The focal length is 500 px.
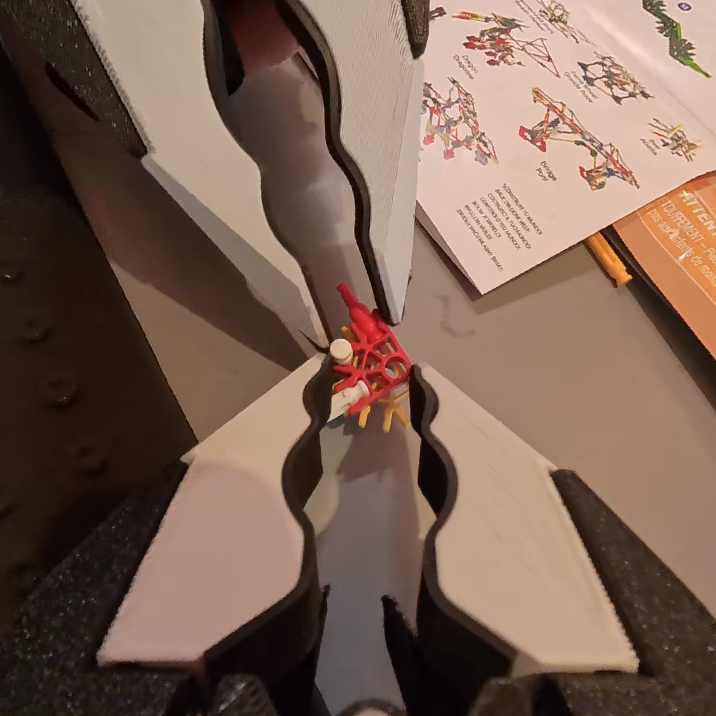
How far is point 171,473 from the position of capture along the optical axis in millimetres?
92

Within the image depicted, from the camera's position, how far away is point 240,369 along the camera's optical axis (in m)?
0.17

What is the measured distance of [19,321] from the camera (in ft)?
0.50

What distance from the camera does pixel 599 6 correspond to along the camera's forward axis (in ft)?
0.89

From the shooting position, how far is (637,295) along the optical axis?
21.0 centimetres

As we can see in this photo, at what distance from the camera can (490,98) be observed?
22.6cm

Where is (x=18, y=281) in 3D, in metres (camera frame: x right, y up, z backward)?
(-0.100, 0.021, -0.157)

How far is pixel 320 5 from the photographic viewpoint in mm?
121

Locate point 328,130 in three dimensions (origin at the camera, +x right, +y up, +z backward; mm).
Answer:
(-7, 55, -135)

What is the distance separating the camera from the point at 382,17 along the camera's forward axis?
4.85 inches

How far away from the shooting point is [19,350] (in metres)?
0.15

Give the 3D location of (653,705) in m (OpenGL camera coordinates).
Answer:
(0.034, -0.041, -0.052)
